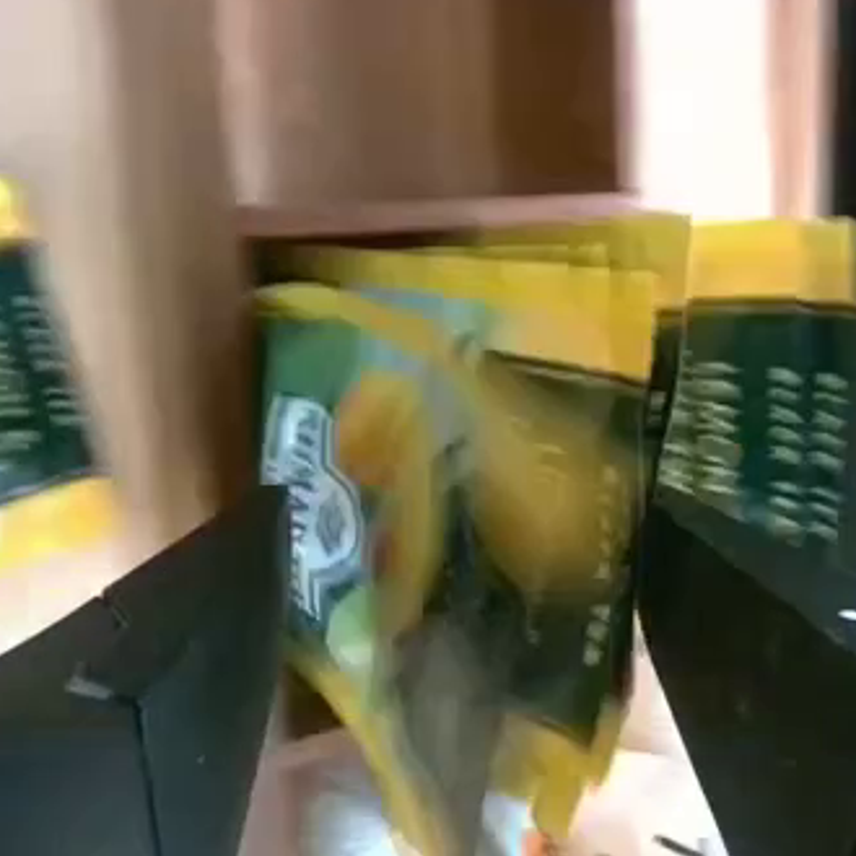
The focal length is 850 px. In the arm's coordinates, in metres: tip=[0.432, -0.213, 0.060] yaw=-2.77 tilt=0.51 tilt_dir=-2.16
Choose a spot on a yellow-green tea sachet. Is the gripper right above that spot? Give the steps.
Yellow-green tea sachet: pixel (455, 561)
Spot straight below the gripper: (480, 532)
Gap right in the picture: about -0.004 m
Gap up in the picture: about -0.004 m
Picture right, in the arm's axes = (cos(yaw), sin(yaw)) = (cos(-2.77), sin(-2.77)) = (-0.932, -0.363)
Picture up, in the arm's axes = (-sin(yaw), cos(yaw)) = (0.363, -0.932)
Move = gap right * picture right + gap up * picture up = -0.004 * (-0.932, -0.363) + (-0.004) * (0.363, -0.932) = (0.002, 0.005) m
New position = tip + move = (0.432, -0.213) + (0.002, 0.005) = (0.434, -0.208) m
Distance to move = sqrt(0.002^2 + 0.005^2) = 0.005 m
Lined up (within 0.02 m)? 0.005 < 0.02, so yes
